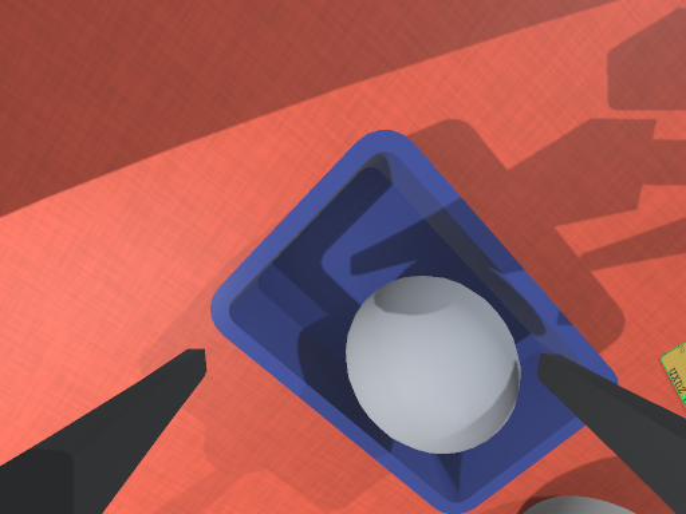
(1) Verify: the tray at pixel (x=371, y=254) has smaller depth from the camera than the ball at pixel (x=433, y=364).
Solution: no
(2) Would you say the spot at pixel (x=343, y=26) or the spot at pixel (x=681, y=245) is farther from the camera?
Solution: spot at pixel (x=681, y=245)
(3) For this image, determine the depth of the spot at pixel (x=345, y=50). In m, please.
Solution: 0.117
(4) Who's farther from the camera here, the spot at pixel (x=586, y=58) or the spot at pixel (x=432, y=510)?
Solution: spot at pixel (x=432, y=510)
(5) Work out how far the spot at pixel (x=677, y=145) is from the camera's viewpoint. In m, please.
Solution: 0.129
